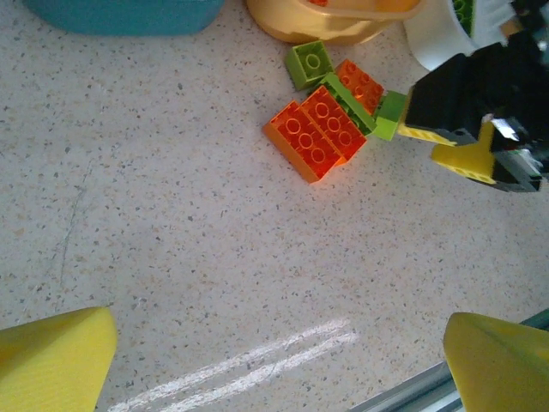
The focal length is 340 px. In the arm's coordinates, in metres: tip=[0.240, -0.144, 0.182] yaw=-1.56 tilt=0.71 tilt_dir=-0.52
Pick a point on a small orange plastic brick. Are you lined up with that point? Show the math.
Small orange plastic brick: at (364, 89)
Where the gripper would land, going straight down: (188, 278)
Error right in the picture ≈ 0.150 m
Error up in the picture ≈ 0.168 m
Picture right, in the arm's axes = (cos(yaw), sin(yaw)) = (cos(-1.56), sin(-1.56)) = (0.011, -1.000)
Picture up, in the arm's axes = (-sin(yaw), cos(yaw)) = (1.000, 0.011)
Move = error right × picture right + error up × picture up = 0.150 × (0.011, -1.000) + 0.168 × (1.000, 0.011) = (0.170, -0.148) m
Target = tip + move = (0.240, -0.144) + (0.170, -0.148) = (0.410, -0.292) m
Length of the move = √(0.170² + (-0.148)²) = 0.225 m
Lined up (within 0.02 m)? 0.225 ≥ 0.02, so no
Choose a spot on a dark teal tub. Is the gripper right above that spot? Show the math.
Dark teal tub: at (101, 17)
Where the gripper would land, going straight down: (188, 278)
Error right in the picture ≈ -0.066 m
Error up in the picture ≈ 0.170 m
Picture right, in the arm's axes = (cos(yaw), sin(yaw)) = (cos(-1.56), sin(-1.56)) = (0.011, -1.000)
Picture up, in the arm's axes = (-sin(yaw), cos(yaw)) = (1.000, 0.011)
Move = error right × picture right + error up × picture up = -0.066 × (0.011, -1.000) + 0.170 × (1.000, 0.011) = (0.169, 0.068) m
Target = tip + move = (0.240, -0.144) + (0.169, 0.068) = (0.409, -0.076) m
Length of the move = √(0.169² + 0.068²) = 0.182 m
Lined up (within 0.02 m)? 0.182 ≥ 0.02, so no
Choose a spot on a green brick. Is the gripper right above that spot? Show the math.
Green brick: at (307, 62)
Where the gripper would land, going straight down: (188, 278)
Error right in the picture ≈ 0.090 m
Error up in the picture ≈ 0.181 m
Picture right, in the arm's axes = (cos(yaw), sin(yaw)) = (cos(-1.56), sin(-1.56)) = (0.011, -1.000)
Picture up, in the arm's axes = (-sin(yaw), cos(yaw)) = (1.000, 0.011)
Move = error right × picture right + error up × picture up = 0.090 × (0.011, -1.000) + 0.181 × (1.000, 0.011) = (0.182, -0.088) m
Target = tip + move = (0.240, -0.144) + (0.182, -0.088) = (0.422, -0.232) m
Length of the move = √(0.182² + (-0.088)²) = 0.202 m
Lined up (within 0.02 m)? 0.202 ≥ 0.02, so no
